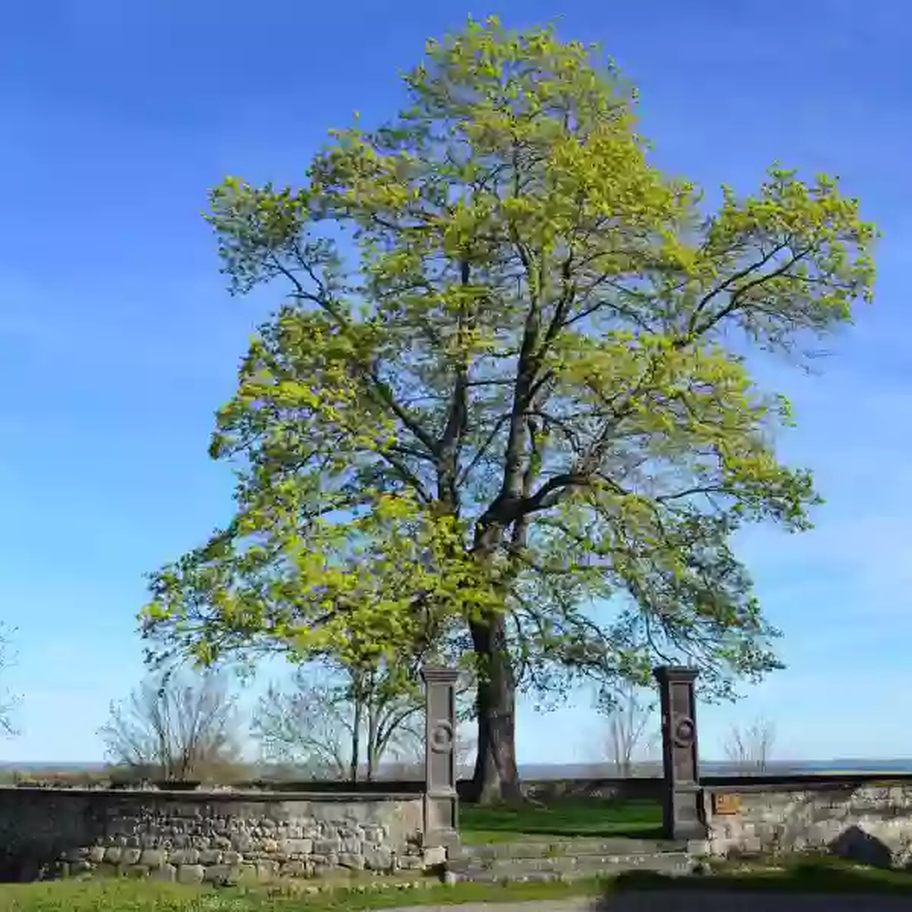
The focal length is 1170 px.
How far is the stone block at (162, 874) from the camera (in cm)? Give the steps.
Opposite edges: (150, 874), (177, 878)
Real size ~ 38.0 cm
Apparent size = sqrt((177 - 150)**2 + (878 - 874)**2) = 27 px
Distance from the camera = focal length * real size / apparent size = 1170 * 38.0 / 27 = 1646.7 cm
